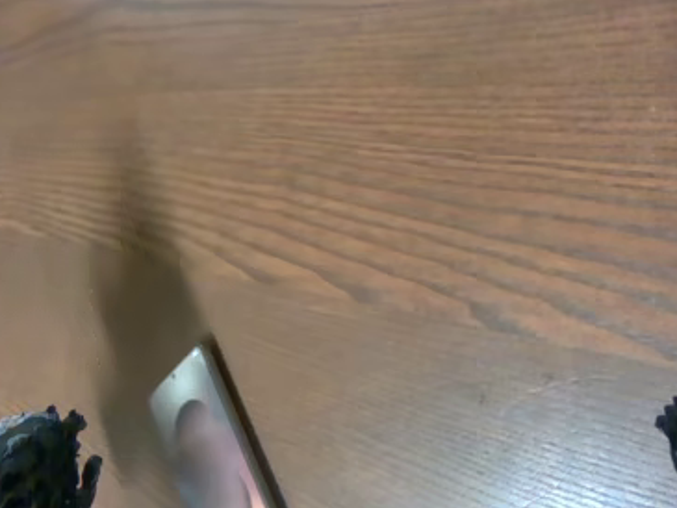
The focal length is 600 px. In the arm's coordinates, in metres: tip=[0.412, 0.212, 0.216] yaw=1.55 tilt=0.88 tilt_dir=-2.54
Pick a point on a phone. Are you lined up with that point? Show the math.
Phone: at (232, 499)
Going straight down, the gripper lands at: (640, 405)
Error right in the picture: about -0.257 m
Error up in the picture: about -0.066 m
Picture right, in the arm's axes = (cos(yaw), sin(yaw)) = (cos(1.55), sin(1.55)) = (0.021, 1.000)
Picture up, in the arm's axes = (-sin(yaw), cos(yaw)) = (-1.000, 0.021)
Move = error right * picture right + error up * picture up = -0.257 * (0.021, 1.000) + (-0.066) * (-1.000, 0.021) = (0.061, -0.258) m
Target = tip + move = (0.412, 0.212) + (0.061, -0.258) = (0.473, -0.046) m
Length of the move = sqrt(0.061^2 + (-0.258)^2) = 0.265 m
Lined up (within 0.02 m)? 0.265 >= 0.02, so no
